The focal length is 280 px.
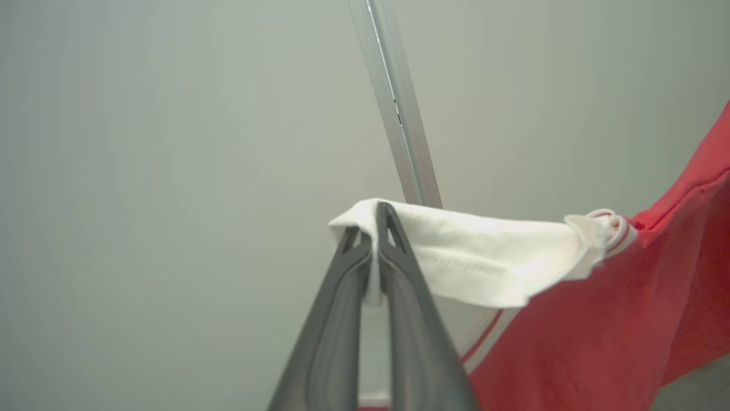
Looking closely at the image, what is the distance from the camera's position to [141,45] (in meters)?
0.410

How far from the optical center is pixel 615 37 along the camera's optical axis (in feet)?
1.949

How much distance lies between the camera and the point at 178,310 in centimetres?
48.6

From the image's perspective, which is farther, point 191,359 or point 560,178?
point 560,178

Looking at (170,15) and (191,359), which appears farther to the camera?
(191,359)

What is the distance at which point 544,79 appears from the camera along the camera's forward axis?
57.3 cm

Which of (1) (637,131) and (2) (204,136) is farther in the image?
(1) (637,131)

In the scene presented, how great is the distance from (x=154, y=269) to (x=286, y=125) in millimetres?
337

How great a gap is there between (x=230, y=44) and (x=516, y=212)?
2.090 ft

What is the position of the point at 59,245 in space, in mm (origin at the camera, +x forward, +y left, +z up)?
(430, 505, -80)

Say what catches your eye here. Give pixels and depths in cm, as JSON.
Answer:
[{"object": "metal profile", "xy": [398, 115], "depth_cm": 52.0}]

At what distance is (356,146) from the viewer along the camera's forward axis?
0.509m

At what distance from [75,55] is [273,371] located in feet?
2.053

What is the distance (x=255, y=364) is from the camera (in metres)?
0.528

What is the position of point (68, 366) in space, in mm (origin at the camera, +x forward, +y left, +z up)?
(458, 535, -304)

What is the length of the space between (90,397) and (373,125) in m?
0.727

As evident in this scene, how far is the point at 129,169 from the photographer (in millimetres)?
437

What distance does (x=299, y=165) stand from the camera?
1.619ft
